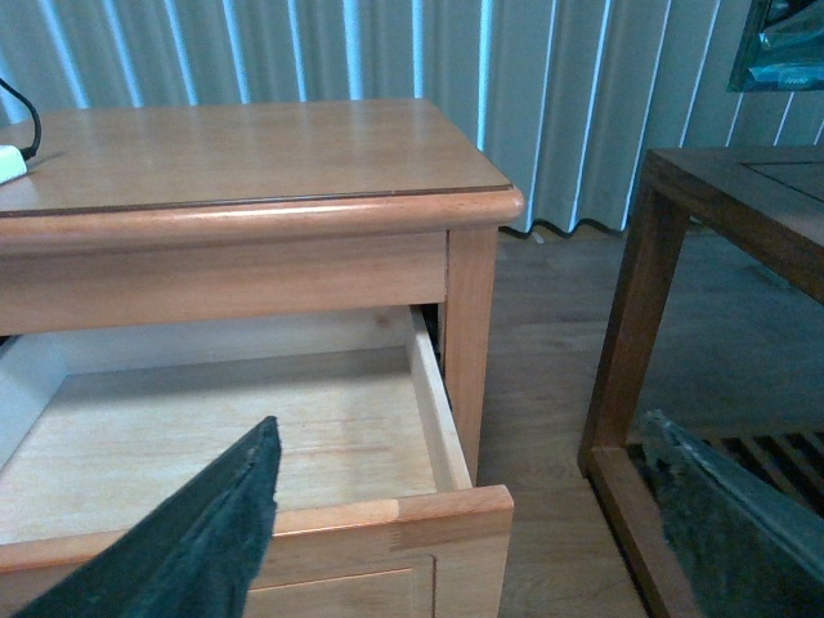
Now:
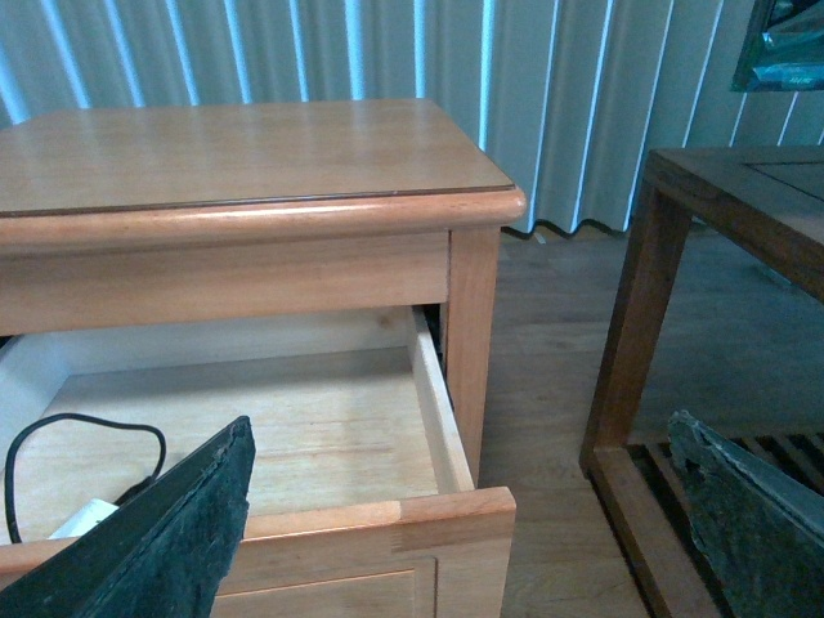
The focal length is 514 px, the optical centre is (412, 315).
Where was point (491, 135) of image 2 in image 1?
[489, 135]
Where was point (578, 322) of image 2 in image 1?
[577, 322]
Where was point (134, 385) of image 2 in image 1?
[132, 385]
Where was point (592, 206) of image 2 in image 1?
[590, 206]
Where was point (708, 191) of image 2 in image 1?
[705, 190]
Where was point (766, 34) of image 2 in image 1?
[762, 34]
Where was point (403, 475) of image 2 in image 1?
[401, 475]
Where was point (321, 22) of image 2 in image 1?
[319, 22]
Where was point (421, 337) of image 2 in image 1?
[419, 337]
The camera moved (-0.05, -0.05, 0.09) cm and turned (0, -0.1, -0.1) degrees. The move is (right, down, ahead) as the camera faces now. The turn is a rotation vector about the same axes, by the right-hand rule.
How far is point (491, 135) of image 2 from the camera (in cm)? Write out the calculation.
Match in image 1: (489, 135)
Lens distortion: small
Without the rotation = (489, 135) rotated by (0, 0.1, 0.1) degrees = (490, 135)
Parallax in x = 490 - 491 = -1 px, too small to triangulate
Estimated depth ≈ 140.3 cm
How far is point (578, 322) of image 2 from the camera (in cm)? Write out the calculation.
Match in image 1: (577, 322)
Lens distortion: small
Without the rotation = (577, 322) rotated by (0, 0.1, 0.1) degrees = (578, 322)
Parallax in x = 578 - 578 = 0 px, too small to triangulate
Estimated depth ≈ 116.8 cm
